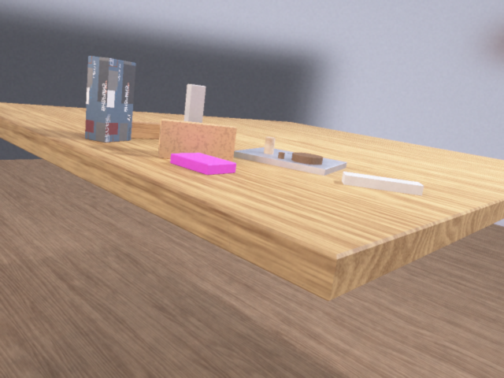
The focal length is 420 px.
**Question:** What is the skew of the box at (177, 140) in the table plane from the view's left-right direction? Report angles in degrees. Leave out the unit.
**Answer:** 16

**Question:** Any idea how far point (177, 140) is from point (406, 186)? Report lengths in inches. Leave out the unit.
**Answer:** 10.2

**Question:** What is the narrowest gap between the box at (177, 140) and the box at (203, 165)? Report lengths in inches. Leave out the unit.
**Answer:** 0.2

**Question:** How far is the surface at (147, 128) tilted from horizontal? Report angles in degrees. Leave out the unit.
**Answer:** 90

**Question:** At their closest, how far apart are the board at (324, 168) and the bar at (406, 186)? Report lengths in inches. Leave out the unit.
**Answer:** 1.0

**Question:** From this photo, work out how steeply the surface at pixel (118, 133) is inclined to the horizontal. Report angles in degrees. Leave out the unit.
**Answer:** 90

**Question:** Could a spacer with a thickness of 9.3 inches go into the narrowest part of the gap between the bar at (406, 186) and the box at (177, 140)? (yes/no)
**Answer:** No.

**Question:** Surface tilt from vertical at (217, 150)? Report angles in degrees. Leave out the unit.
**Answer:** 0

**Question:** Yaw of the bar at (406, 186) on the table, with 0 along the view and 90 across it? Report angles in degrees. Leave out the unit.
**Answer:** 86

